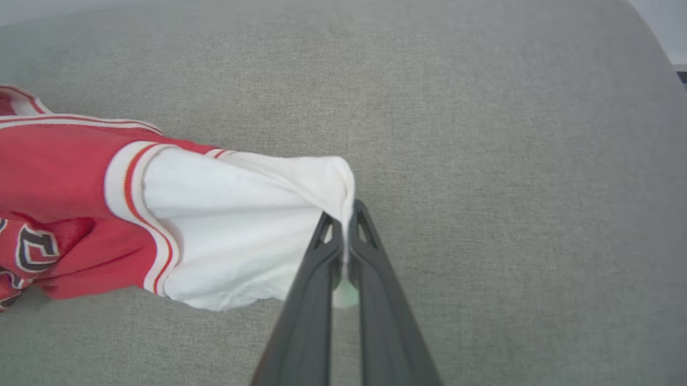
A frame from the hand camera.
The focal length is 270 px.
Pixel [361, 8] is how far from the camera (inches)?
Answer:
11.3
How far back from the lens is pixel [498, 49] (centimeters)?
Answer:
25.1
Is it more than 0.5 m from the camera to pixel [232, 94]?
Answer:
no
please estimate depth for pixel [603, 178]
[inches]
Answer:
7.9
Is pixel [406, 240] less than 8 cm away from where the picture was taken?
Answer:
no
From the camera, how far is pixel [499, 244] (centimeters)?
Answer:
18.8
